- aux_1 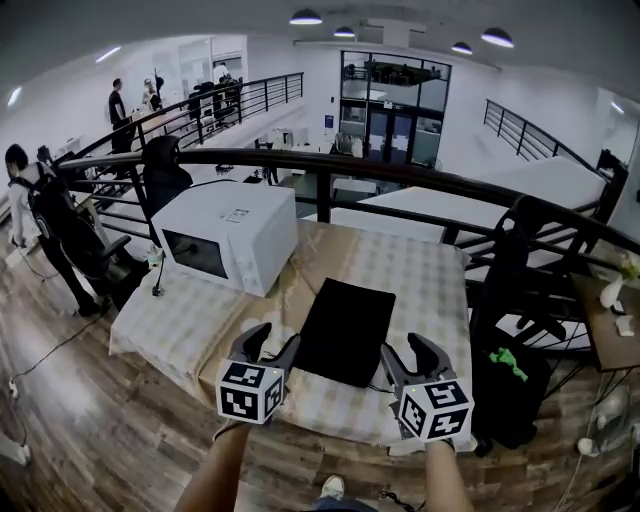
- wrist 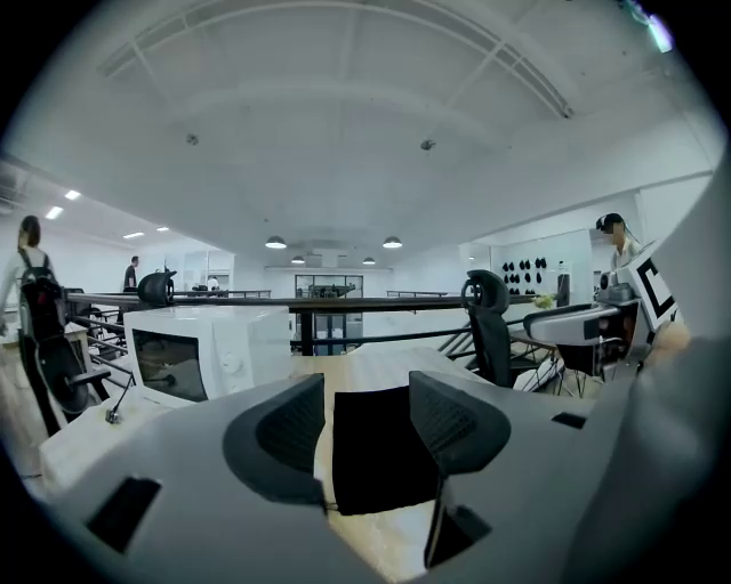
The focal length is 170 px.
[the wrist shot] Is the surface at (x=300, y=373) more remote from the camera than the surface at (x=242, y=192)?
no
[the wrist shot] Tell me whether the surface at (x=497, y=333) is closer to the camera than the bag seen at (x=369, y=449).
no
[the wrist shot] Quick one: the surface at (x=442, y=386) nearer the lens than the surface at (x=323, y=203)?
yes
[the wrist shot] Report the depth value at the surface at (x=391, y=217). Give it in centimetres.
I'd say 466 centimeters.
